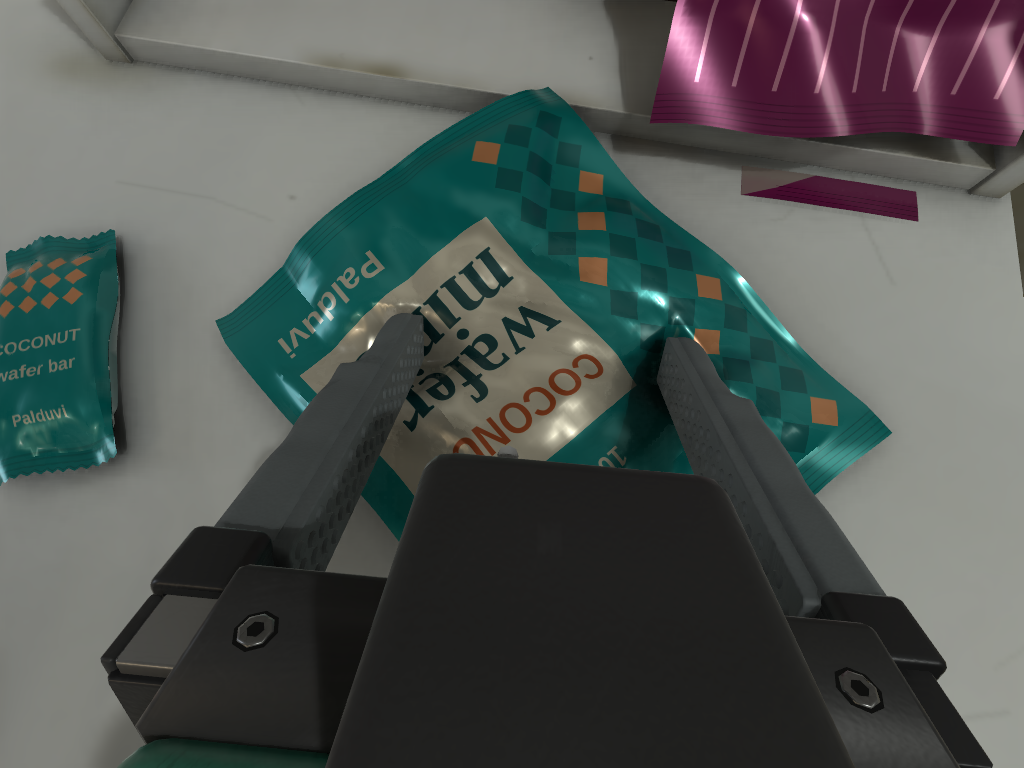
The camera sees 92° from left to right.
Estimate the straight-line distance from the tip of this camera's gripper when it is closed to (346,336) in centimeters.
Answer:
6.7

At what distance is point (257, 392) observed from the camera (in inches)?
7.12

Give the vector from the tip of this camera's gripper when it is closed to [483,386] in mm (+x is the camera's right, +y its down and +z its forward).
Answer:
(-19, 13, -10)

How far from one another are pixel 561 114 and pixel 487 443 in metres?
0.135

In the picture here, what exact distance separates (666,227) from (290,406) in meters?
0.148

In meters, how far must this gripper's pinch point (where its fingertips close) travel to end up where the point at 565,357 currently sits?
0.011

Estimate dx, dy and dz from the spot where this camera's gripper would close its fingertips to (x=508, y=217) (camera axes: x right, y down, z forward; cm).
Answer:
(-1.1, -4.6, 0.5)

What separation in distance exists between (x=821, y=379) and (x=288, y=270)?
0.643ft

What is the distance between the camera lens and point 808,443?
0.552 feet

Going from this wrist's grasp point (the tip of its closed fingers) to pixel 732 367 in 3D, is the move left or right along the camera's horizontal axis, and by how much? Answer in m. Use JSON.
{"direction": "right", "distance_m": 0.064}

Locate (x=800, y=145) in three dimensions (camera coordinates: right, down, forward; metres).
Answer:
(0.120, -0.099, 0.204)

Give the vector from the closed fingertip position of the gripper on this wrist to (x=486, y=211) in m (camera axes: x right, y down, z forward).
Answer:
(-0.019, -0.048, 0.005)

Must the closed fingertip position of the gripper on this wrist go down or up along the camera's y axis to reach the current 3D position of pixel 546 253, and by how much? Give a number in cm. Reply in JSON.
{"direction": "up", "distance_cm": 3.4}

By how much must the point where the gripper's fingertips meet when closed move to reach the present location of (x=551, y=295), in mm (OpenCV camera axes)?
(3, -18, -1)

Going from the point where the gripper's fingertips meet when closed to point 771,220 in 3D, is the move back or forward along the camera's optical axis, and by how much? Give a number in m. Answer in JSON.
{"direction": "forward", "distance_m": 0.037}

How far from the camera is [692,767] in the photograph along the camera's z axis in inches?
1.10

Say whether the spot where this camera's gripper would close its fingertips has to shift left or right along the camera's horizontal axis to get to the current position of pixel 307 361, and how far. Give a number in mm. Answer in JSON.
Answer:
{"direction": "left", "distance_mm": 81}

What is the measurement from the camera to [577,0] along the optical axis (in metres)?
0.223

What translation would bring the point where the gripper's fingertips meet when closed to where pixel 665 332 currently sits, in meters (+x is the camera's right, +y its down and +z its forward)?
(0.042, -0.005, 0.000)

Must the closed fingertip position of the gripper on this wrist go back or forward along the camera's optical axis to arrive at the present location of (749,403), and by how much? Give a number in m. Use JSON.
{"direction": "back", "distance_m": 0.041}
